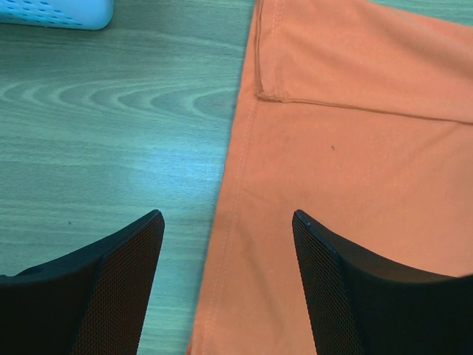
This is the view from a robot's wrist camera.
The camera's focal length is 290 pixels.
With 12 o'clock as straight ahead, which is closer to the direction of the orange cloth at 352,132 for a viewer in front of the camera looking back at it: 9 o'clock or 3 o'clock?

9 o'clock

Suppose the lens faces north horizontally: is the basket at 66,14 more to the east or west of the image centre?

west

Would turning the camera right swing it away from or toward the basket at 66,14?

away from

